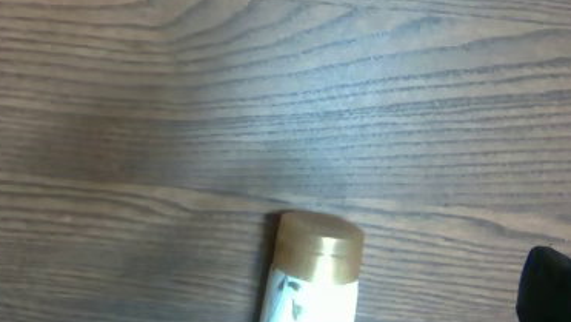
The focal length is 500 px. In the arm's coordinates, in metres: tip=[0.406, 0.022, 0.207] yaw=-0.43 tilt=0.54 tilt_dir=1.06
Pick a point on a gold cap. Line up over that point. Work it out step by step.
Gold cap: at (317, 241)
Spot straight below the gripper: (232, 182)
Offset right in the image ≈ 0.044 m
Offset up in the image ≈ -0.026 m
Image right, in the arm's axes = (cos(yaw), sin(yaw)) = (cos(-0.43), sin(-0.43)) = (0.909, -0.417)
Image up, in the arm's axes = (-sin(yaw), cos(yaw)) = (0.417, 0.909)
Move = offset right × image right + offset up × image up = 0.044 × (0.909, -0.417) + (-0.026) × (0.417, 0.909) = (0.029, -0.042) m
Goal = tip + move = (0.406, 0.022) + (0.029, -0.042) = (0.435, -0.020) m
Length of the move = √(0.029² + (-0.042)²) = 0.051 m
Lined up before the move (within 0.02 m)? 0.051 ≥ 0.02, so no
